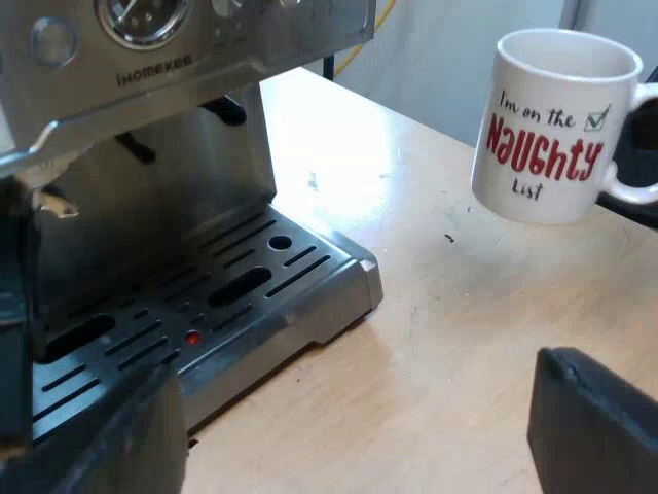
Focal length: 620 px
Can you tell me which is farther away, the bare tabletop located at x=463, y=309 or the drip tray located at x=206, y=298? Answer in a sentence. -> Checking the bare tabletop located at x=463, y=309 against the drip tray located at x=206, y=298, the farther from the camera turns out to be the bare tabletop.
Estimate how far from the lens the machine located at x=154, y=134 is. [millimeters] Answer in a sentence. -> The machine located at x=154, y=134 is at a depth of 429 mm.
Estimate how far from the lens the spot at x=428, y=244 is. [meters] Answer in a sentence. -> The distance from the camera to the spot at x=428, y=244 is 0.598 m.
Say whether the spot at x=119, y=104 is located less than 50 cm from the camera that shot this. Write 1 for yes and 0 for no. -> 1
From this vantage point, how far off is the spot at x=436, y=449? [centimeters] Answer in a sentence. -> Relative to the camera, the spot at x=436, y=449 sits at a depth of 42.8 cm.
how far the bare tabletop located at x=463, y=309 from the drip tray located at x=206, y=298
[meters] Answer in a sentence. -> The drip tray located at x=206, y=298 lies at a distance from the bare tabletop located at x=463, y=309 of about 0.219 m.
